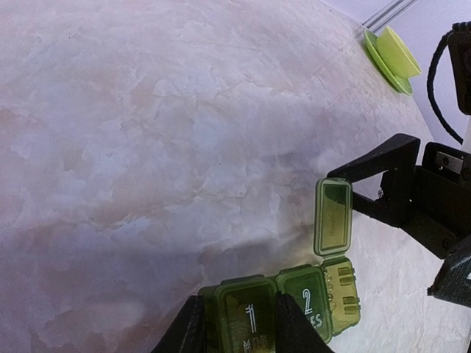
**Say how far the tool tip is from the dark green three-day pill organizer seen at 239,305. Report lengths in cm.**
0.7 cm away.

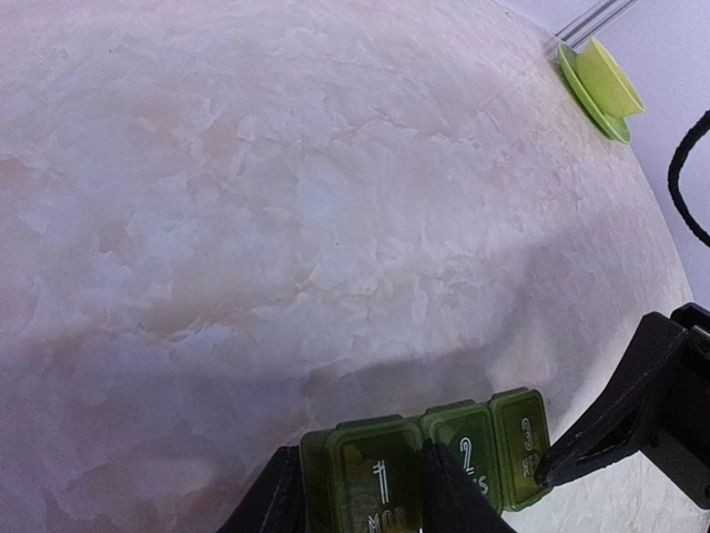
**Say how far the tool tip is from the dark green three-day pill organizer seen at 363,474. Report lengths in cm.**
0.8 cm away.

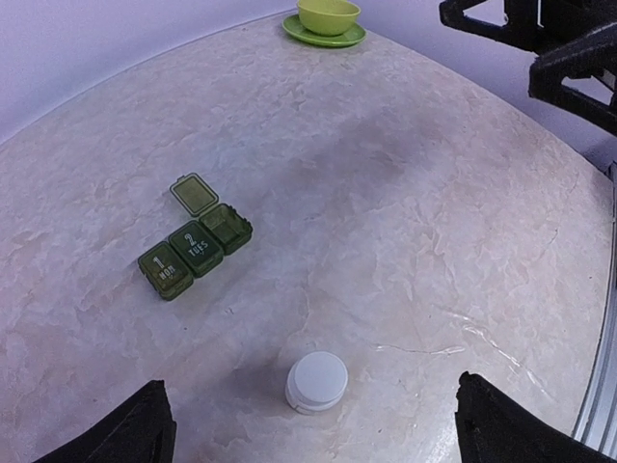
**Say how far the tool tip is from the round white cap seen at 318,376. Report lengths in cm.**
7.7 cm away.

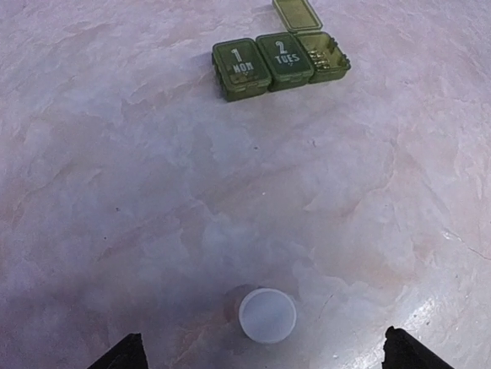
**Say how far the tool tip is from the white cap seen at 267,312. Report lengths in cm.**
4.8 cm away.

